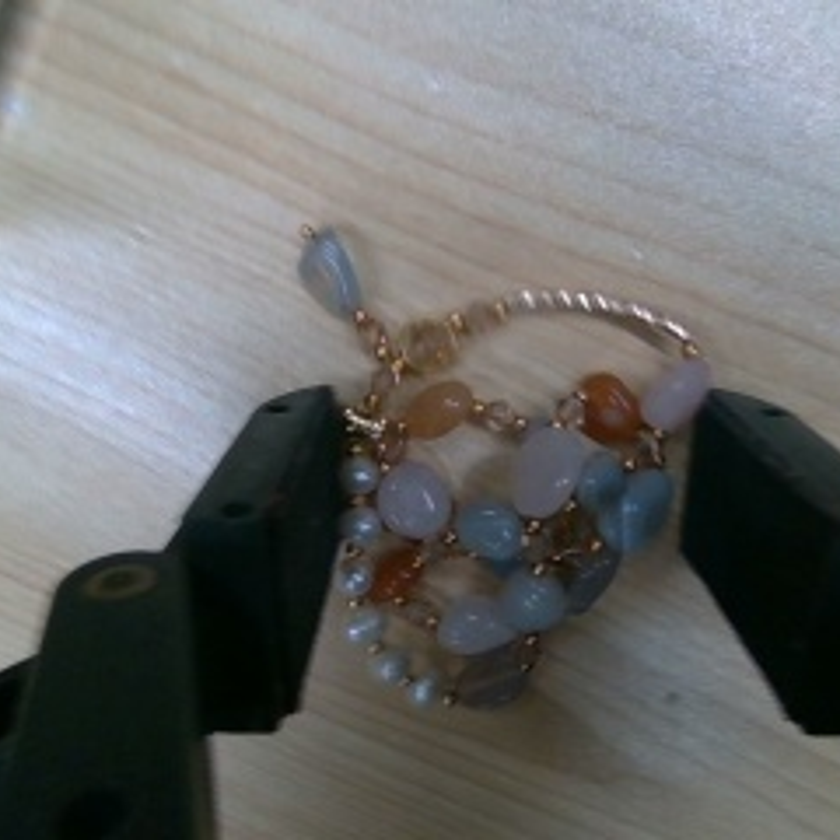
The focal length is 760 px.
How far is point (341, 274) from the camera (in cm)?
10.1
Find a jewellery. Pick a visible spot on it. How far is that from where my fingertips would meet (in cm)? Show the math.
Where the fingertips would meet: at (510, 464), depth ≈ 11.2 cm
Jewellery: at (470, 572), depth ≈ 10.9 cm
Forward = object depth − fingertip depth = 10.9 − 11.2 = -0.3 cm
Right of the fingertips ≈ -0.6 cm
Down from the fingertips ≈ 1.5 cm
Distance = √(forward² + right² + down²) = √((-0.3)² + (-0.6)² + 1.5²) = 1.6 cm
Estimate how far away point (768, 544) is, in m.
0.08
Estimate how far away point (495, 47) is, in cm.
9.6
